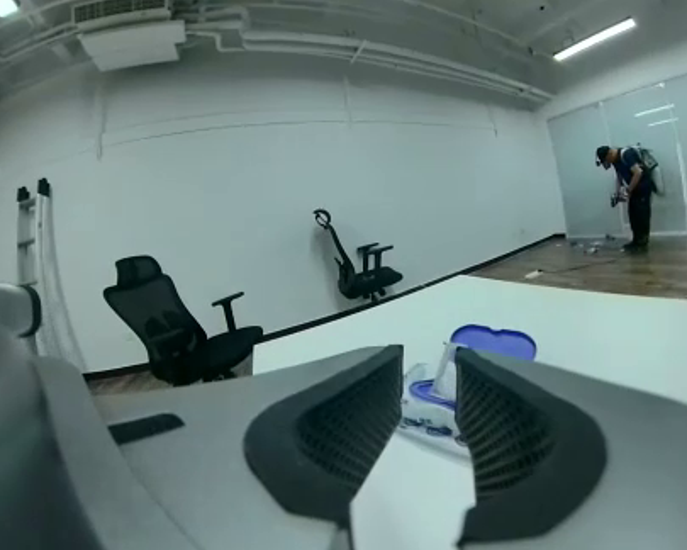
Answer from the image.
Q1. Locate any pack with one point.
A1. (423, 411)

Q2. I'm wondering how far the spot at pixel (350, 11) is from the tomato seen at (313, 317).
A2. There isn't a tomato in this view.

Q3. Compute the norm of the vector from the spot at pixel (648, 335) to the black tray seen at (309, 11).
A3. I can't answer that: there isn't a black tray in the photo.

